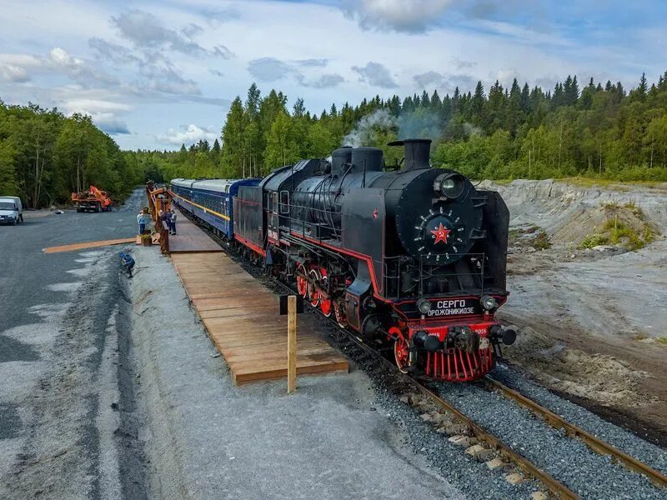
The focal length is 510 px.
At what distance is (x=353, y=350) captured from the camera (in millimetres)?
8956

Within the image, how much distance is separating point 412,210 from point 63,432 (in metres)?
5.31

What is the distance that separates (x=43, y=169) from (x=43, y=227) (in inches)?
869

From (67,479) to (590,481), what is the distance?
17.1 ft

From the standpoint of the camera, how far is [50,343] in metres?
10.0

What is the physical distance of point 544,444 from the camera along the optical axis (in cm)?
570

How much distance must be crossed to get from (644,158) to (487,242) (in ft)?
194

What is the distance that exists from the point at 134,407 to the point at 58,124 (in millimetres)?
63157

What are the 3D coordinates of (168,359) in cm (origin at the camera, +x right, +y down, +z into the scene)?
(-279, 185, 869)

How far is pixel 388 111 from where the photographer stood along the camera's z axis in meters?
17.9

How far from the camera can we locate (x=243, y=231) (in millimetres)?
17229

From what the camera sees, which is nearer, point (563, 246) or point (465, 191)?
point (465, 191)

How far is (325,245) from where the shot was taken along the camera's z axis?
9.20 meters

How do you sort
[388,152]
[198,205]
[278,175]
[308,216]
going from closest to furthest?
[308,216], [278,175], [198,205], [388,152]

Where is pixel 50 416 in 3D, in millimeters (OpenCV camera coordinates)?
(-3758, 2209, 6882)

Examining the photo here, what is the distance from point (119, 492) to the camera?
5.07 meters

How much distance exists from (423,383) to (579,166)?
67.0 m

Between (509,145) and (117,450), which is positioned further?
(509,145)

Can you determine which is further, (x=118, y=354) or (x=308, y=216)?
(x=308, y=216)

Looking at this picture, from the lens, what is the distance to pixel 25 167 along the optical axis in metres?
47.5

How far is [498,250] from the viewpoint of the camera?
7819 mm

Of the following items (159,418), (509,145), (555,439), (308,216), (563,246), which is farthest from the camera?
(509,145)

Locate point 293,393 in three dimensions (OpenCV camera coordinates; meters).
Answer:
(-0.55, 2.00, 7.14)
